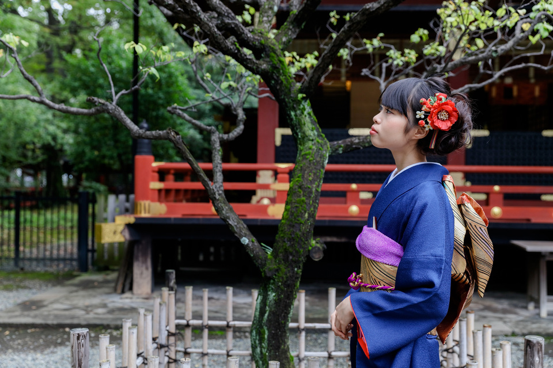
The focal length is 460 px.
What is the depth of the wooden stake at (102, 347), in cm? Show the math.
Edge pixels: (104, 333), (104, 359)
Actual size ≈ 15.5 cm
Size in pixels = 359 - 333 = 26 px
Depth = focal length × actual size / size in pixels = 460 × 15.5 / 26 = 274.2 cm
